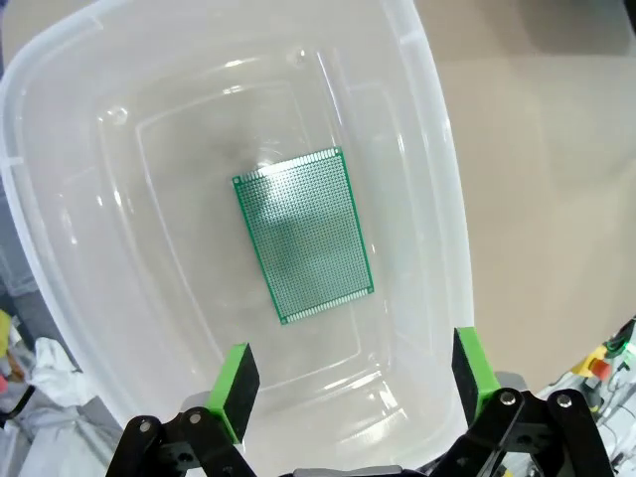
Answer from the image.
Pick the nearer of the spot at pixel (29, 79) and the spot at pixel (347, 139). Answer: the spot at pixel (29, 79)
Kindly provide the distance between the spot at pixel (109, 269) and the spot at pixel (378, 89). No need to be exact. Say it as you would aloud. Answer: twenty-three centimetres
depth from camera for the spot at pixel (378, 89)
No need to be exact. Say it as you would aloud. Answer: twenty centimetres
Is distance camera to the spot at pixel (182, 185) smaller than 10 centimetres? True or false? Answer: false
